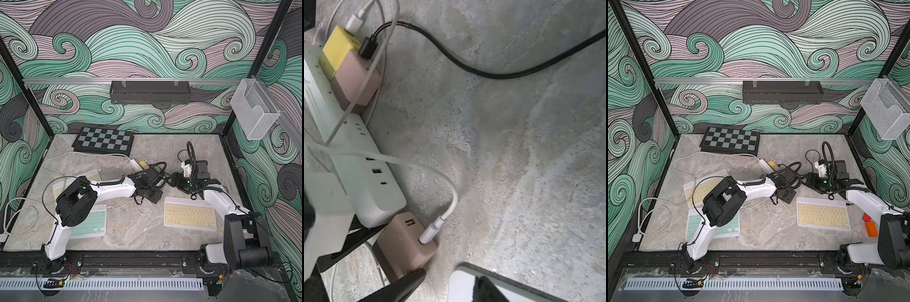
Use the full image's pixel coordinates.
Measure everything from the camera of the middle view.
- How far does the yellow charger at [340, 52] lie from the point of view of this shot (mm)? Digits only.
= 217
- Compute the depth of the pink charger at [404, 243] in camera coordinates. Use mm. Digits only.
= 181
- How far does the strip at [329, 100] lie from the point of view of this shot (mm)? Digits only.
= 208
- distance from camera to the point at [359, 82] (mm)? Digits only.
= 201
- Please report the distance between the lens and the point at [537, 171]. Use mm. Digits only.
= 164
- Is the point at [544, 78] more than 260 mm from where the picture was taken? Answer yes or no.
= No.
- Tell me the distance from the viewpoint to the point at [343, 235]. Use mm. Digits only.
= 118
